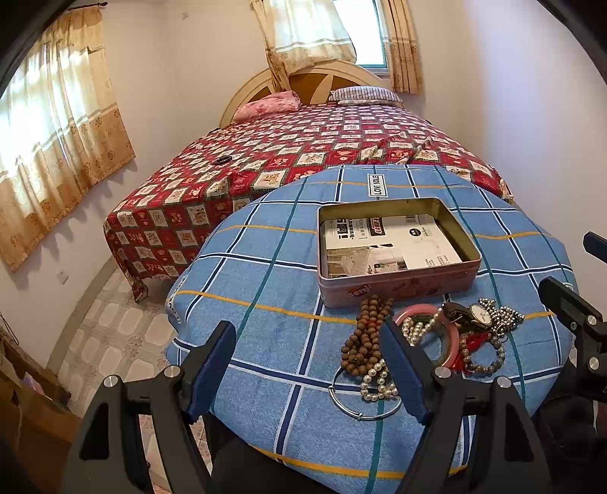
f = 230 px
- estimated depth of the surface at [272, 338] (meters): 0.233
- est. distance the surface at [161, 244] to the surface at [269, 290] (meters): 0.750
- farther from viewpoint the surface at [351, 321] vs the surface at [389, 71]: surface at [389, 71]
